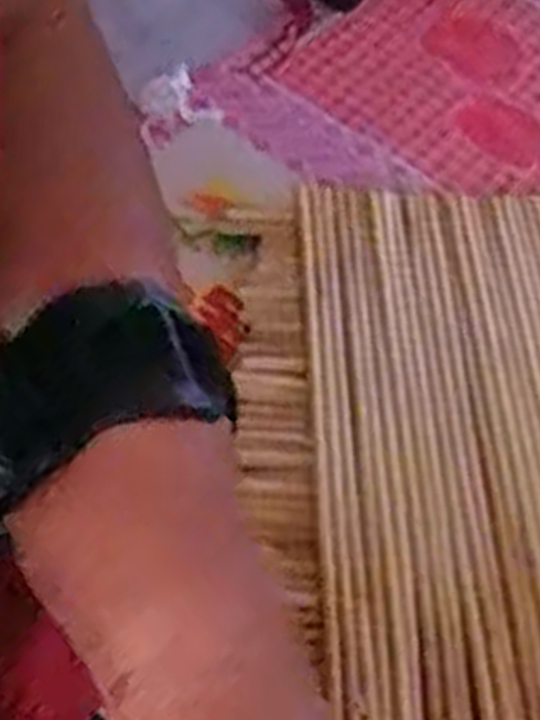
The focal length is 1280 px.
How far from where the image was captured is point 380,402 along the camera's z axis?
846 millimetres

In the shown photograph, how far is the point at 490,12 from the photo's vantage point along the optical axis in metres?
1.10

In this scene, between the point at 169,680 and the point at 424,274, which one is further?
the point at 424,274

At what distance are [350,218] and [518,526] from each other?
0.26m

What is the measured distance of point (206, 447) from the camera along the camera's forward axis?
274mm

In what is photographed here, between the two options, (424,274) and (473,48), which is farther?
(473,48)

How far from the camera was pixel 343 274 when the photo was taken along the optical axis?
90.0cm

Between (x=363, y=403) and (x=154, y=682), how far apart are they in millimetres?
608

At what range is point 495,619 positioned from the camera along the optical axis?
29.19 inches

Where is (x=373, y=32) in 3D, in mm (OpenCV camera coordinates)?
(86, -272, 1062)

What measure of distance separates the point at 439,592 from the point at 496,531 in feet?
0.18

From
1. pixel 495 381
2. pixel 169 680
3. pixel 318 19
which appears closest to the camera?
pixel 169 680

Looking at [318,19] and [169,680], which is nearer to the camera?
[169,680]

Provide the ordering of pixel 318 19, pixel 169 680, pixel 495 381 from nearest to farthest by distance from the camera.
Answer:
1. pixel 169 680
2. pixel 495 381
3. pixel 318 19

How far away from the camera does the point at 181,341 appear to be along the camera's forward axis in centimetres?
28.7

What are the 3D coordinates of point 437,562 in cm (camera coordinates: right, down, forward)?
(9.7, 11.8, 76.2)

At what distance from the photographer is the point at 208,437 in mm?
275

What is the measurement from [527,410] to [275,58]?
1.218 ft

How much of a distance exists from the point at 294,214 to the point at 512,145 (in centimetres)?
18.5

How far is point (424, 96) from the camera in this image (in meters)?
1.03

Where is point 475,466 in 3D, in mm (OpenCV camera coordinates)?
(128, 66, 817)

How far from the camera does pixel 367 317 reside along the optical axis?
0.88 m

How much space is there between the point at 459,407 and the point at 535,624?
0.16m
